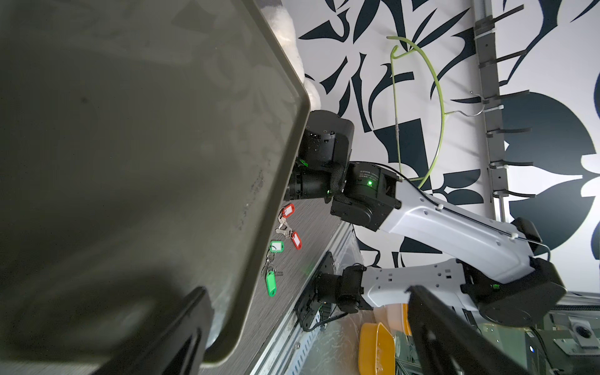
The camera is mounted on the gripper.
How far forward, along the gripper's axis, is the red-tagged key near (297,240) from the tips of the jaws? approx. 33.6 cm
Sideways adjustment for the red-tagged key near (297,240)? left by 2.1 cm
